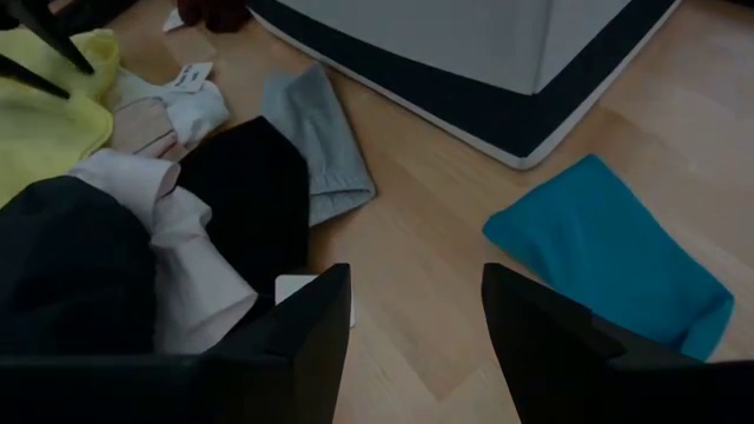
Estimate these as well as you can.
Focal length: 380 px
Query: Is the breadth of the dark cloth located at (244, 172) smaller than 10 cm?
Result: yes
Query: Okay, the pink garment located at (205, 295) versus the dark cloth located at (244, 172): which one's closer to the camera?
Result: the pink garment
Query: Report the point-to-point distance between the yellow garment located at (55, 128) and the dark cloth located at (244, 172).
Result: 21.9 cm
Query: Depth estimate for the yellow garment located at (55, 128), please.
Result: 34.5 cm
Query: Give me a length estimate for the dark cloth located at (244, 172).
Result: 11.5 cm
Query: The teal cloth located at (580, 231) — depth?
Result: 20.9 cm
